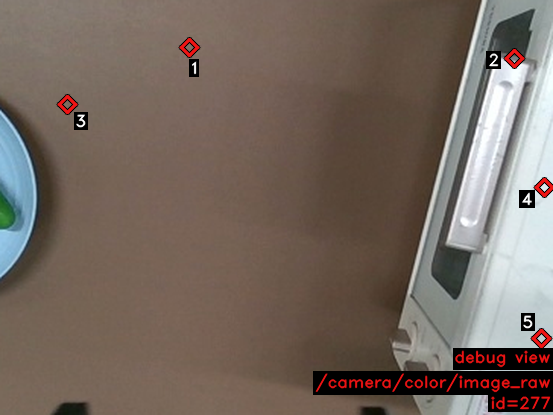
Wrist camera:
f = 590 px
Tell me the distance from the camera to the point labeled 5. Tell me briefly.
About 39.9 cm.
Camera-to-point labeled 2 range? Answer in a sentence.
I'd estimate 38.7 cm.
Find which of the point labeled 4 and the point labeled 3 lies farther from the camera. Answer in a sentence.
The farther one is the point labeled 3.
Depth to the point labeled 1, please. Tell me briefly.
Roughly 56.6 cm.
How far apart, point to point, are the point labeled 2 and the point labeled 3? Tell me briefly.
Just about 40.7 cm.
